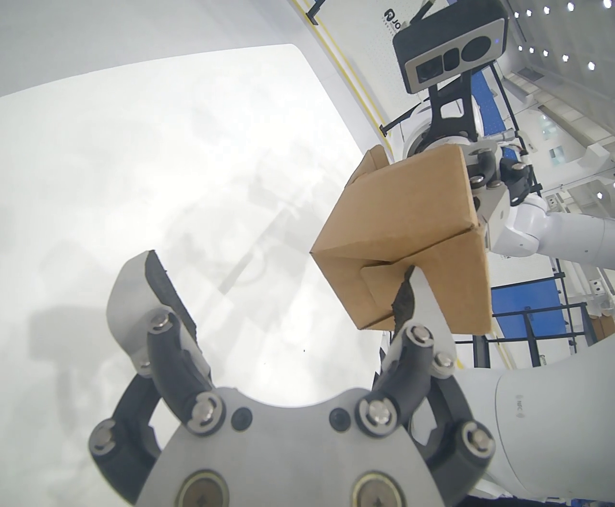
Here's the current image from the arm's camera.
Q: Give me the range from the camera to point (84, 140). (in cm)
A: Roughly 19.9 cm.
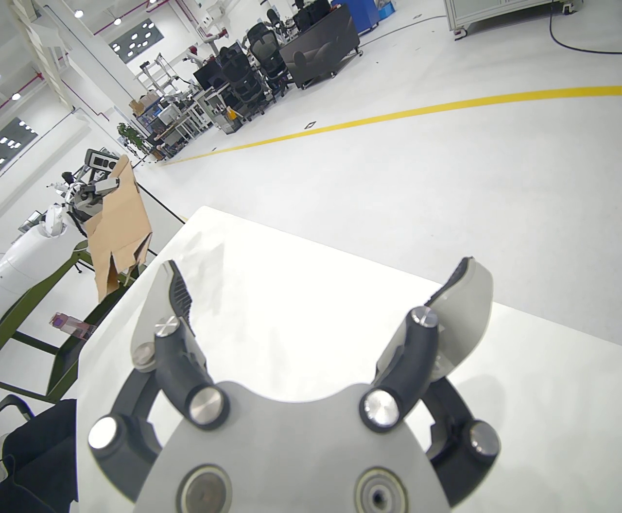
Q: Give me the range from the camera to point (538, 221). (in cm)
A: Roughly 76.7 cm.
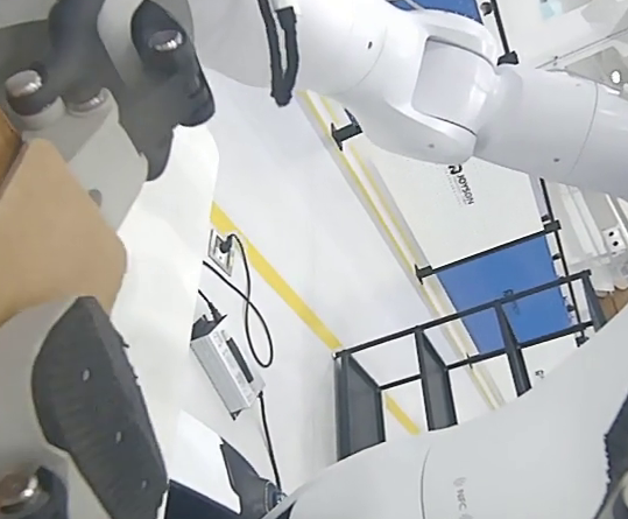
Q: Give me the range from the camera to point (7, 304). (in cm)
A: Roughly 10.1 cm.
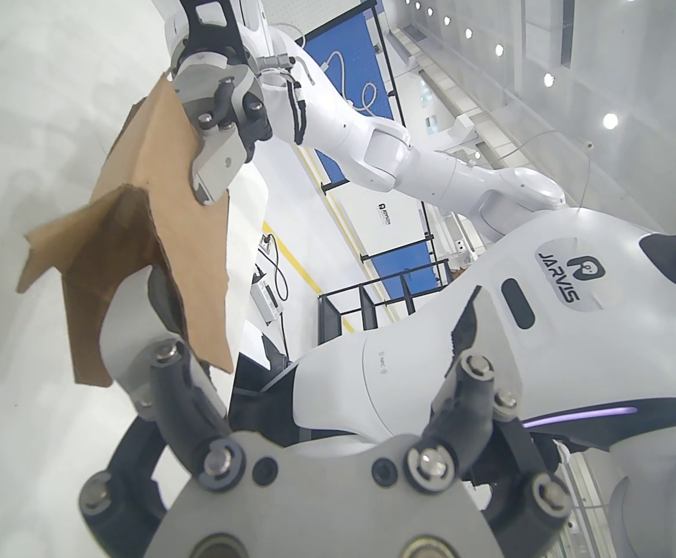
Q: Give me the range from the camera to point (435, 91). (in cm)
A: Roughly 533.8 cm.
